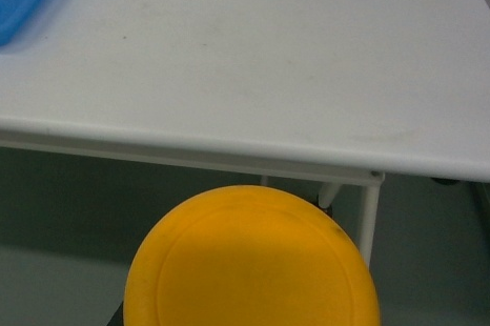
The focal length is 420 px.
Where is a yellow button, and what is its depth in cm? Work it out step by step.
Pixel: (253, 299)
Edge pixels: (124, 299), (378, 299)
Span in the image = 378 - 124 = 254 px
Actual span ≈ 4.0 cm
Depth = focal length × actual span / span in the image = 420 × 4.0 / 254 = 6.6 cm
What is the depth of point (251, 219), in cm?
7.1
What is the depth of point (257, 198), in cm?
7.3
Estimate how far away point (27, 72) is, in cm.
48.2
